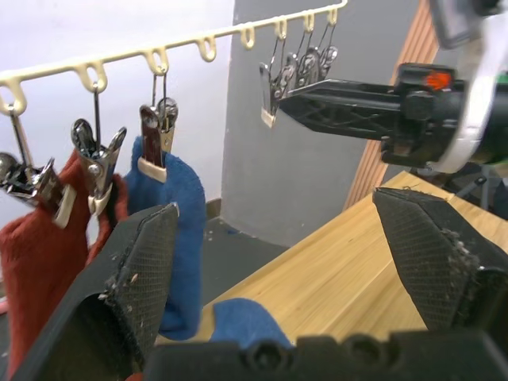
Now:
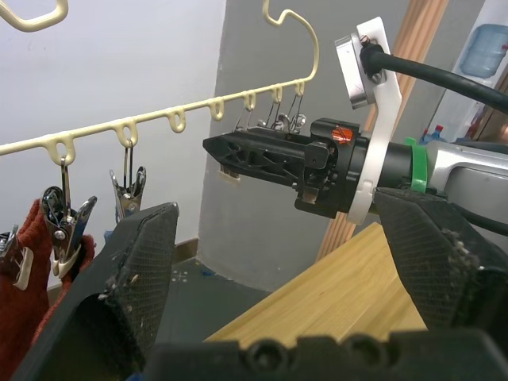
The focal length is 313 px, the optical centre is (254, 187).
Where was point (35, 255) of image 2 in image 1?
[77, 192]
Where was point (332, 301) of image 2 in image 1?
[361, 248]
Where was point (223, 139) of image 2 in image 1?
moved
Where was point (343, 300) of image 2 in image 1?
[372, 247]
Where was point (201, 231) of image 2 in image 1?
[224, 190]
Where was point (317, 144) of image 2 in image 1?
moved
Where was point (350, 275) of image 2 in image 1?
[378, 224]
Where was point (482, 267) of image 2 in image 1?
on the gripper
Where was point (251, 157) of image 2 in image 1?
moved
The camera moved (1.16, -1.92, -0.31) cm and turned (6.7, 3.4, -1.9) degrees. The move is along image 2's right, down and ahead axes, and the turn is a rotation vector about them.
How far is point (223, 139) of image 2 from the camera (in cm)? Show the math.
Match in image 1: it moved, so can't triangulate
Depth ≈ 19.9 cm
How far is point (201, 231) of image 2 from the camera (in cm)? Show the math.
Match in image 1: (224, 190)
Lens distortion: small
Without the rotation = (224, 190) rotated by (-6.7, -3.4, 1.9) degrees = (204, 226)
Disparity in y = 226 - 231 = -5 px, too small to triangulate
Depth ≈ 115.9 cm
